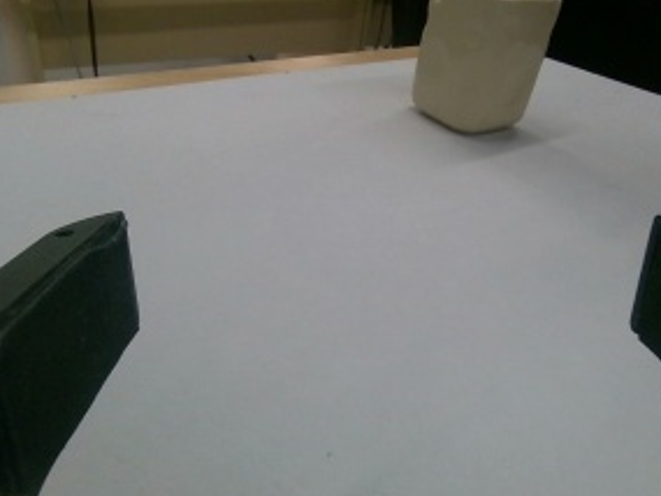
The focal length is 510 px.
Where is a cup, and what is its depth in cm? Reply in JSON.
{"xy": [490, 17], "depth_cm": 36.4}
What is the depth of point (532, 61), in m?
0.399
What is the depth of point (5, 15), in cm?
151.4
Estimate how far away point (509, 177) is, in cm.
36.3
